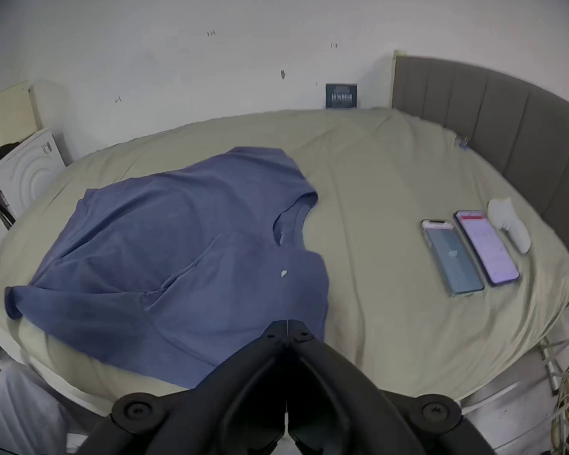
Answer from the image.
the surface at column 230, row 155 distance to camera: 17.9 inches
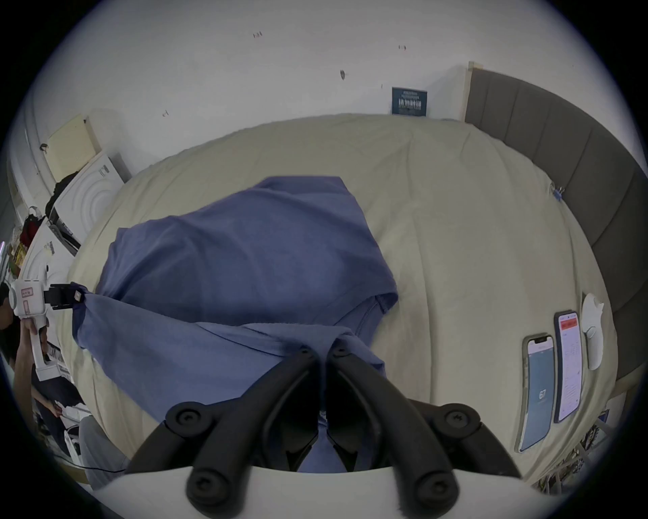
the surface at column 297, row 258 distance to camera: 8.0 inches
